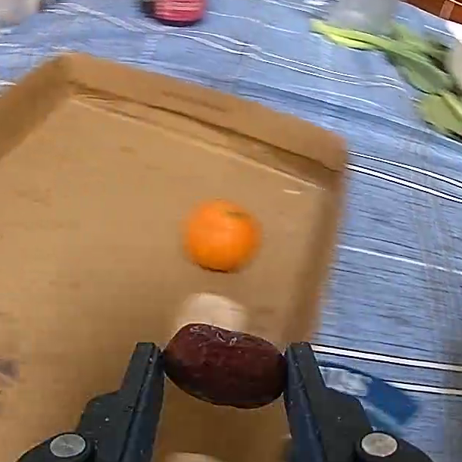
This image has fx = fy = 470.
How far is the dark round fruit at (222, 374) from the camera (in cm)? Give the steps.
Physical size ≈ 1.9 cm
Edges: (215, 404), (233, 331)
Size in the image = √((233 - 215)² + (404 - 331)²) = 75 px
Depth = focal length · physical size / size in the image = 470 · 1.9 / 75 = 11.9 cm
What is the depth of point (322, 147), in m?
0.276
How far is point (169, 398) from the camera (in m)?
0.188
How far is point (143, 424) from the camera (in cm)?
8.5
